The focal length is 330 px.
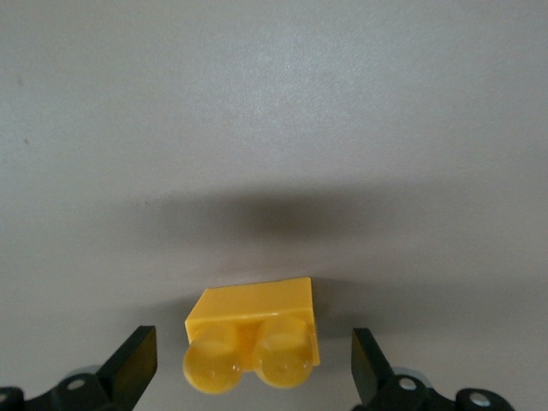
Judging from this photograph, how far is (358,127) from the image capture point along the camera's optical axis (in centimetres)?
17.0

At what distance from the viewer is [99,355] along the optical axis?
0.207 m

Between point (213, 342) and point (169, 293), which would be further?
point (169, 293)

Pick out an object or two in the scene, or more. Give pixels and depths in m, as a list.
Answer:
- block (253, 338): 0.161 m

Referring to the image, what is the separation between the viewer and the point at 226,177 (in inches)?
7.07

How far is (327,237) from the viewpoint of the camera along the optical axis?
7.22 inches

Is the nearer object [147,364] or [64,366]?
[147,364]

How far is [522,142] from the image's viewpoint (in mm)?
168

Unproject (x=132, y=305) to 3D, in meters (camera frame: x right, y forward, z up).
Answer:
(-0.087, 0.198, -0.058)

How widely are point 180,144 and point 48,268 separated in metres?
0.112

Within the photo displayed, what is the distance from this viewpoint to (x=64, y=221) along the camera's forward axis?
19.0 centimetres

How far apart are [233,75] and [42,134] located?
0.110 metres

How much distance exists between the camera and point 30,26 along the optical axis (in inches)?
6.65

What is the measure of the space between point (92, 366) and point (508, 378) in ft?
0.831

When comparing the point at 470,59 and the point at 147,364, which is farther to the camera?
the point at 470,59

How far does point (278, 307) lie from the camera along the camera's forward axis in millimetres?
164

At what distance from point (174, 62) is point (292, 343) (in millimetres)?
149

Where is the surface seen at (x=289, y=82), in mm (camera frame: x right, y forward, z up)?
(7, 168, 64)
